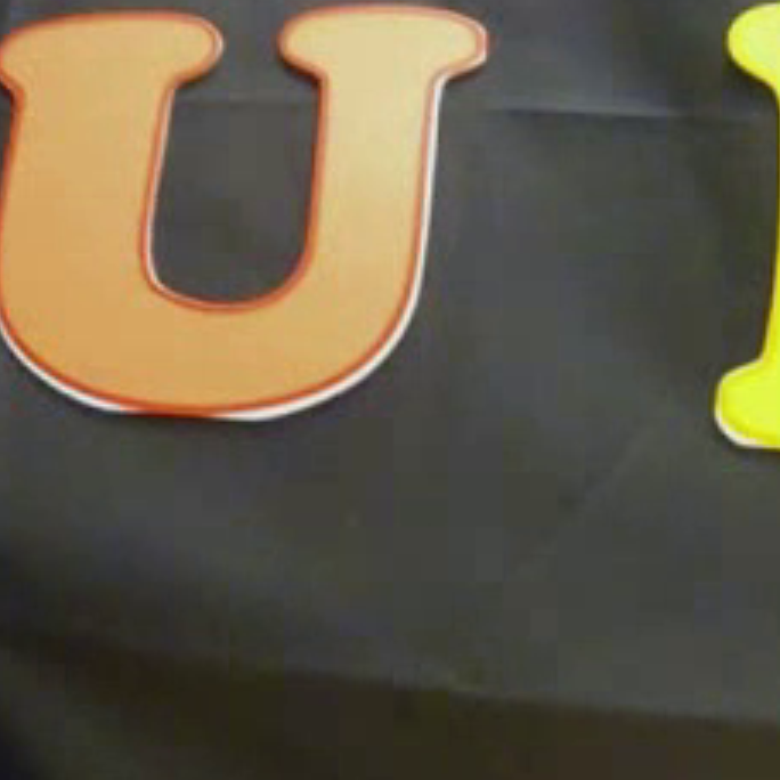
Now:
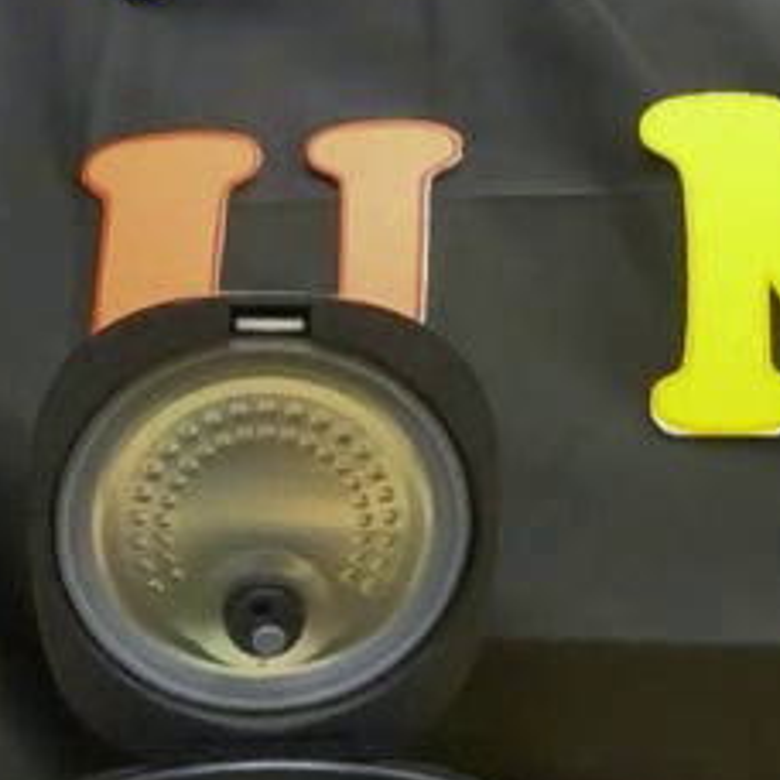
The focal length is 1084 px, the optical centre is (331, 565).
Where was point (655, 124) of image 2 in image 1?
[748, 36]
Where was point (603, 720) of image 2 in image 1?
out of view
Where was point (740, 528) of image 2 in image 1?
out of view
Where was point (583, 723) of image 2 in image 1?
out of view
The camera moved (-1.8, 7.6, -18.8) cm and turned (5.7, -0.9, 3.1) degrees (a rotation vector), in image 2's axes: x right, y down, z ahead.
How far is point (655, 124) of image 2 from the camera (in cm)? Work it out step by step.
In image 1: (748, 36)
Lens distortion: too large to triangulate
Estimated depth ≈ 72.0 cm
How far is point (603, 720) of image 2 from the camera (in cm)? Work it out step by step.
In image 1: out of view, so can't triangulate
Estimated depth ≈ 77.4 cm
